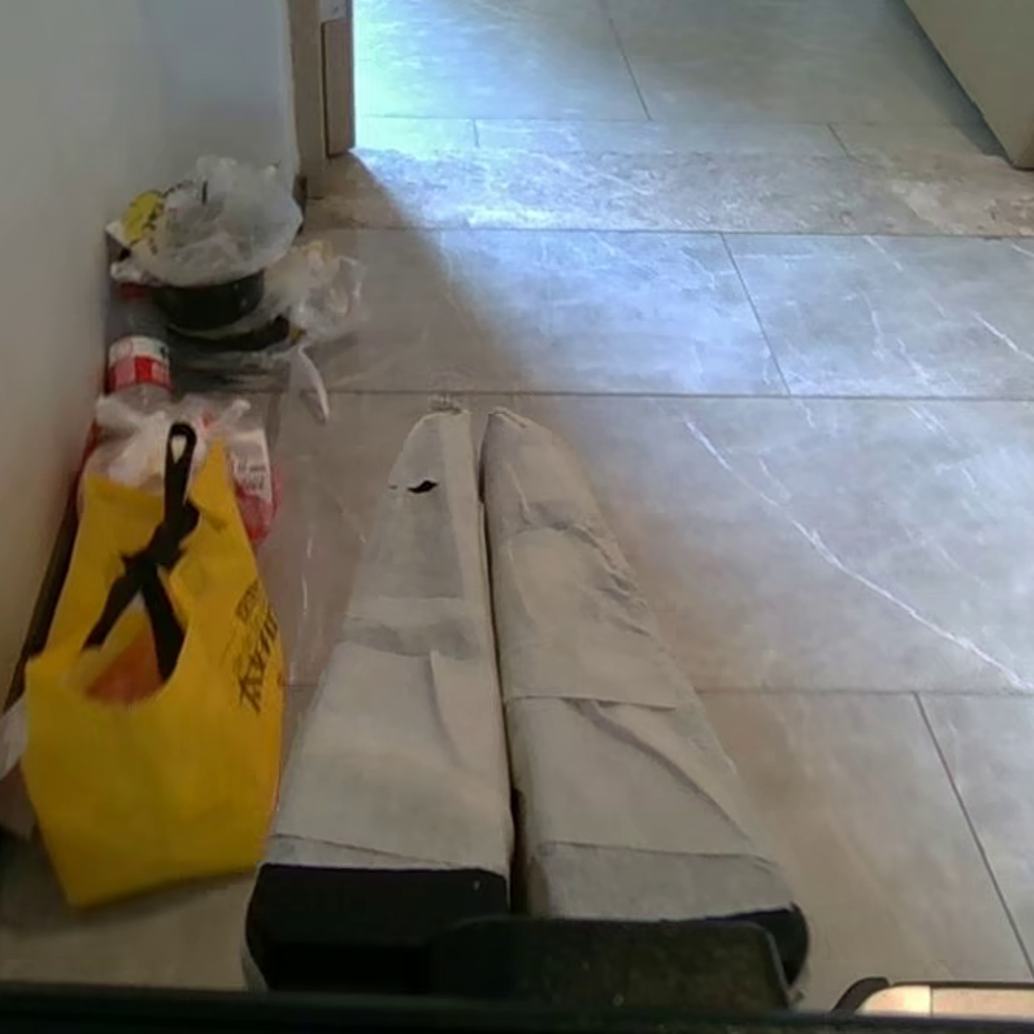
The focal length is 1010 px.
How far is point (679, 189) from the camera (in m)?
1.531
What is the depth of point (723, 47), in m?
1.957
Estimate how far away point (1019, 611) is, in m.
0.952
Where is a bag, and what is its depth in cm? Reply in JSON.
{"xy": [182, 620], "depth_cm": 66.1}
